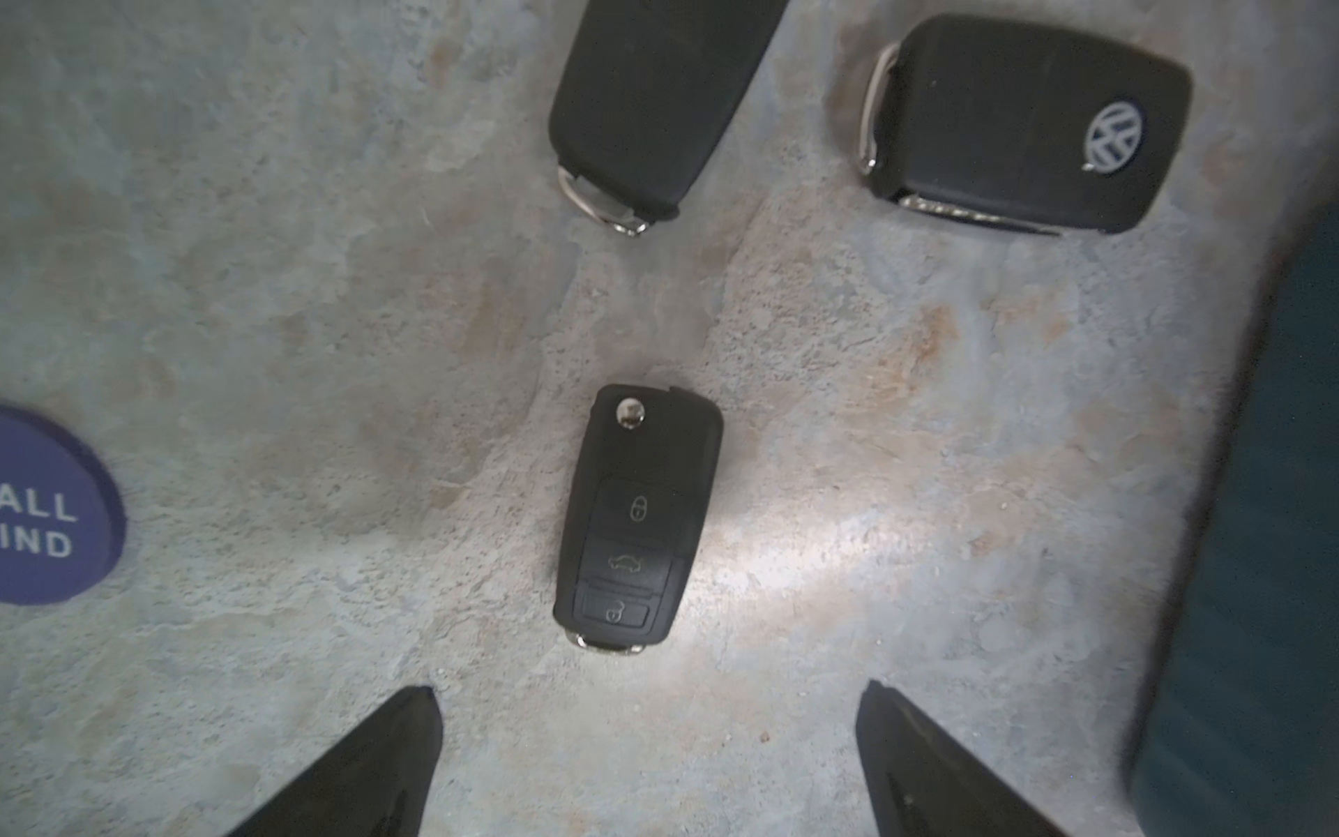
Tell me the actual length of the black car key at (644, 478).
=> 6.5cm.
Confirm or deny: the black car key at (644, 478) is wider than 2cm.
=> Yes.
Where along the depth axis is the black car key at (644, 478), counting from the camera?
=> 10.8cm.
